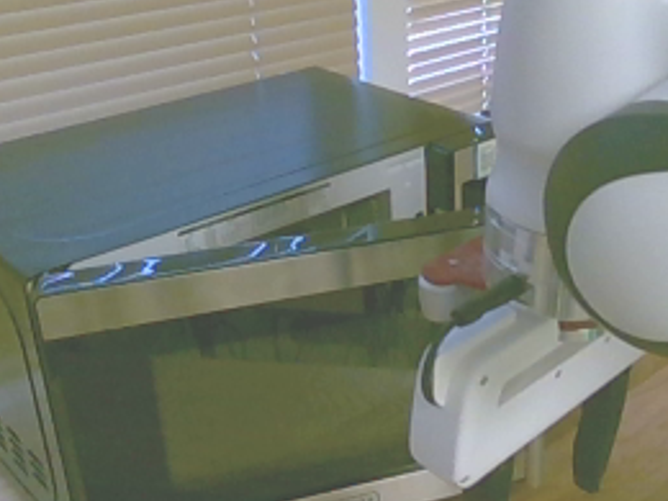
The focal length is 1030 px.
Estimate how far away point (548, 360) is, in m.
0.530
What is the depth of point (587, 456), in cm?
63.8
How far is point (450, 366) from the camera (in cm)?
48.5
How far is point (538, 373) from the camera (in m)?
0.526
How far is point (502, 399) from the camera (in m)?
0.507
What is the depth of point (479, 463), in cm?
51.0
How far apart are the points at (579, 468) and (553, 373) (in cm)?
13.9
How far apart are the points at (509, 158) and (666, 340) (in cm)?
14.4
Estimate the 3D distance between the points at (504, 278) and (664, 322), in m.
0.151
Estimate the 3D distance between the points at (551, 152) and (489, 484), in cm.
19.2
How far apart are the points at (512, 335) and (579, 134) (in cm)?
10.5
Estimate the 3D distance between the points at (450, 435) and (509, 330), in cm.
5.8
